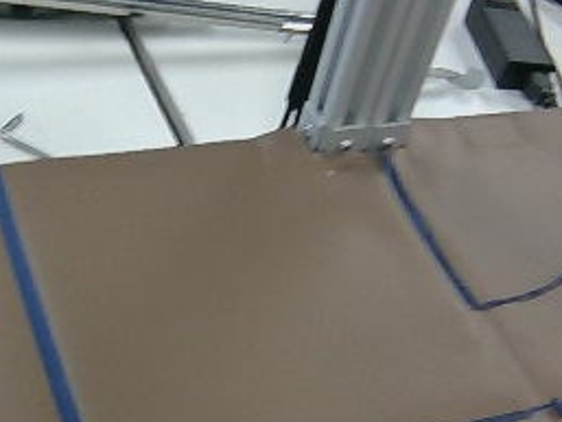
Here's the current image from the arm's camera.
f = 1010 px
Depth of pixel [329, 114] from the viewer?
Around 25.0 inches
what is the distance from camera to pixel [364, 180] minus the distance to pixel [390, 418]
Around 5.2 inches
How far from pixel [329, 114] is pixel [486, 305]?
Around 5.9 inches
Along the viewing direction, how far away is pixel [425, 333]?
Around 22.5 inches
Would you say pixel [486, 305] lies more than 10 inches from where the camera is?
Yes
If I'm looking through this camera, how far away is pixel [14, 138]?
Around 28.4 inches
